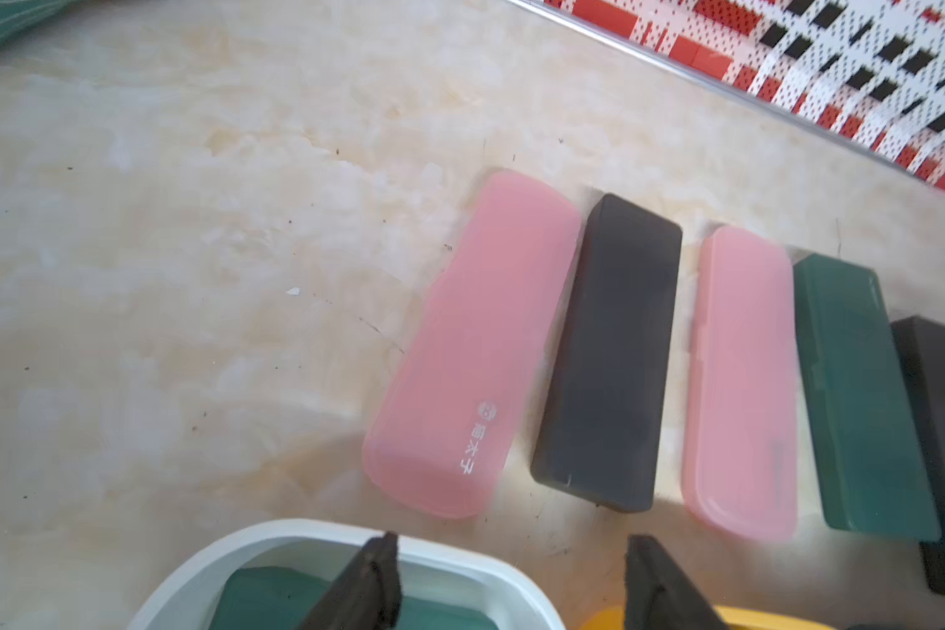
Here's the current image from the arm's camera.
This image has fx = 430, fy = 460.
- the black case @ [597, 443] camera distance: 9 inches
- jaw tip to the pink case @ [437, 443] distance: 5 inches
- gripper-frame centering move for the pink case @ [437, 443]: left: 1 inch; down: 3 inches
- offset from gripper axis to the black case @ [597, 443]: right: 2 inches; down: 3 inches
